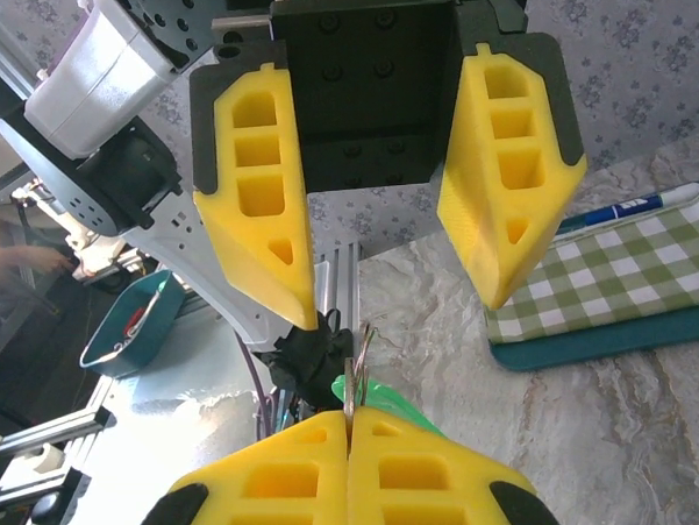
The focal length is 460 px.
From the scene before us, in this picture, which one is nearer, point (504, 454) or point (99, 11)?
point (99, 11)

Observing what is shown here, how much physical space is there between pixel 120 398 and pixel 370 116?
0.865 m

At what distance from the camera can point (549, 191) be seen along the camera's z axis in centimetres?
10.8

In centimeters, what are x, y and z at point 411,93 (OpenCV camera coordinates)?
(2.0, -5.5, 14.9)

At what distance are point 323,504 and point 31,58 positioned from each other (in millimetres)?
810

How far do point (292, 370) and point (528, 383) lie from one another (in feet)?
0.860

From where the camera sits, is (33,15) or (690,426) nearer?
(690,426)

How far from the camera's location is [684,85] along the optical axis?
66.2cm

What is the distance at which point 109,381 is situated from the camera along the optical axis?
89.4cm

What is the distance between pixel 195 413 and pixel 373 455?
71.8 centimetres

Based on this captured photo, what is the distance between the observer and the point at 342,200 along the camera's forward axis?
0.791 meters

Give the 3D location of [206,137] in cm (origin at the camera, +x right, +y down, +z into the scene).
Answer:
(-3.5, -3.1, 11.1)

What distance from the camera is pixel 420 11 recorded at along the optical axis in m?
0.128

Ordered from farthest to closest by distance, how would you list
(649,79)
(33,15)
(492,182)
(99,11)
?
(649,79), (33,15), (99,11), (492,182)

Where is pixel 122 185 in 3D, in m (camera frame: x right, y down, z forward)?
(-0.200, -0.068, 0.394)

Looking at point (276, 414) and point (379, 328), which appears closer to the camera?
point (276, 414)

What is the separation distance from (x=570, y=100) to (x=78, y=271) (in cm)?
150.4

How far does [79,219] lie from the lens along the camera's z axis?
1.338 ft

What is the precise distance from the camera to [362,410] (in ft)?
0.289

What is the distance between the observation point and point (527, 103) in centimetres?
11.6

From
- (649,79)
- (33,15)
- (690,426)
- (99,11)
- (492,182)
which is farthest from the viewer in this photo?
(649,79)

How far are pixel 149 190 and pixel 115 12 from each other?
196 millimetres

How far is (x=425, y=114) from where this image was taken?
0.511 ft
